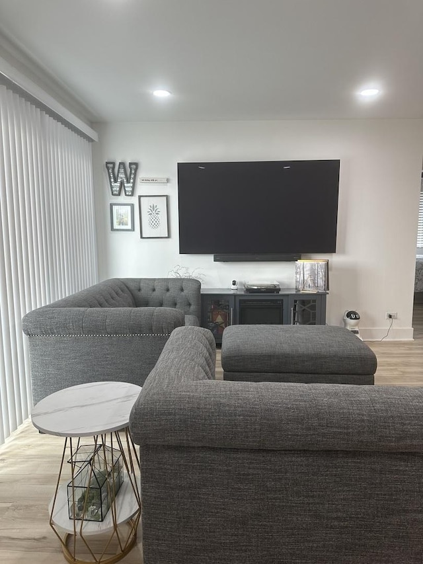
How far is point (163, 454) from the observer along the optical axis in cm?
108

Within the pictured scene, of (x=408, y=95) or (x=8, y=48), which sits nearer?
(x=8, y=48)

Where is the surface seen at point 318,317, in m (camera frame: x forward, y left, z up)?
(3.96, -1.13, -0.37)

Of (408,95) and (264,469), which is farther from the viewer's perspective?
(408,95)

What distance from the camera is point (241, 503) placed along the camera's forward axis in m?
1.10

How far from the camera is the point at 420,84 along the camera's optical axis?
122 inches

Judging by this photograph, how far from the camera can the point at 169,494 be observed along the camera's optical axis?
1.10 metres

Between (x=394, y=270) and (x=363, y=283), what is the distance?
0.38m

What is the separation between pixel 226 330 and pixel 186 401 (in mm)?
1933

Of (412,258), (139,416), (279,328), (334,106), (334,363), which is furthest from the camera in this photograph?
(412,258)

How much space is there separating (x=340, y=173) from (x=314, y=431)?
3691 mm

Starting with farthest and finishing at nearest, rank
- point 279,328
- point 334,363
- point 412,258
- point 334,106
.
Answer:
point 412,258 → point 334,106 → point 279,328 → point 334,363

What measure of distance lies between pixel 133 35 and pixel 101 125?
199 centimetres

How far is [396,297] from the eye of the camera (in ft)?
14.3

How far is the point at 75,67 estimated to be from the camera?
9.02 ft

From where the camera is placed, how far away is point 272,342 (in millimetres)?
2547

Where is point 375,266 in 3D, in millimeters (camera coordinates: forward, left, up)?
(4305, -1874, 174)

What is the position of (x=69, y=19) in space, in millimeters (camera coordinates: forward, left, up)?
(2133, 805, 1490)

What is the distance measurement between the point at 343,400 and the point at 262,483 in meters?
0.34

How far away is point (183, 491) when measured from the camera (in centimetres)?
110

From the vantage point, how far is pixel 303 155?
4.15 m

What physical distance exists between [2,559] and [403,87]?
13.2 ft

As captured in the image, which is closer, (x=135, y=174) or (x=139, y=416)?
(x=139, y=416)
